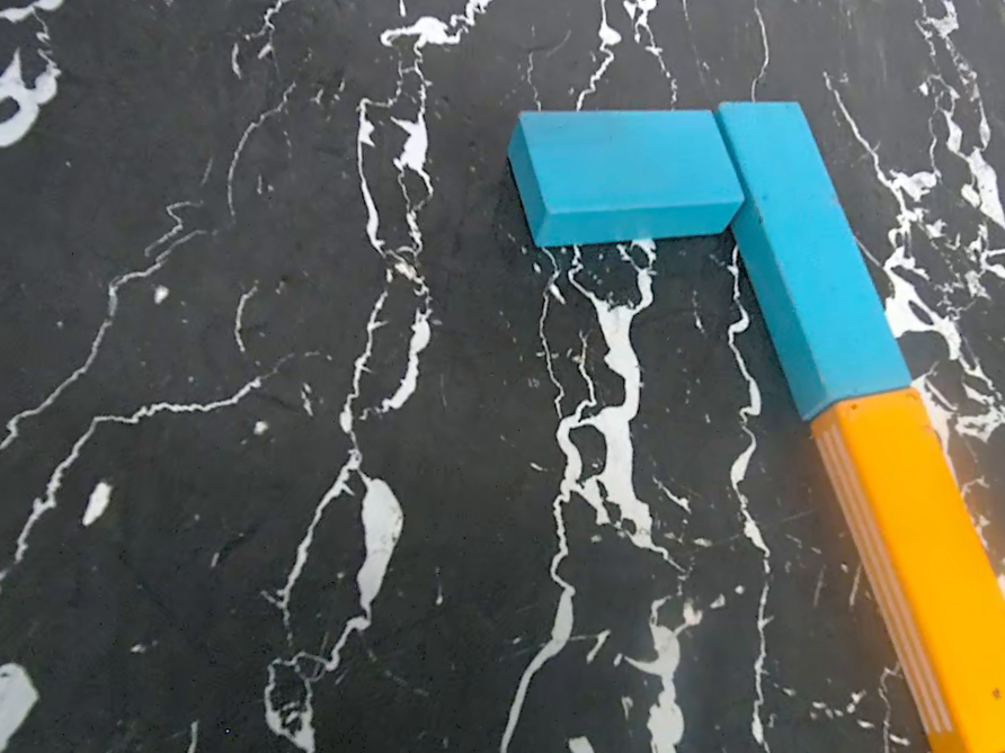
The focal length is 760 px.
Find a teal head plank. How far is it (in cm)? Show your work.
Location: (616, 175)
Edges: (516, 181), (734, 166)
Apparent size = √((734 - 516)² + (181 - 166)²) = 219 px
True size ≈ 6.2 cm
Distance = focal length · true size / apparent size = 760 · 6.2 / 219 = 21.5 cm
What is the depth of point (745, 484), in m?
0.20
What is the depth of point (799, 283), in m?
0.21
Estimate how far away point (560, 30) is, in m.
0.23
